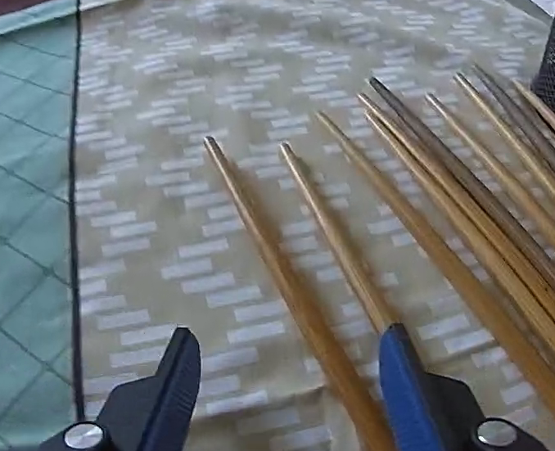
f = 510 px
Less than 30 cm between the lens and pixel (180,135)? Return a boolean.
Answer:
true
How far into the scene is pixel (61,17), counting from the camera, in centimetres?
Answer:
~27.3 cm
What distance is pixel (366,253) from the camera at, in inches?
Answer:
~6.4 in
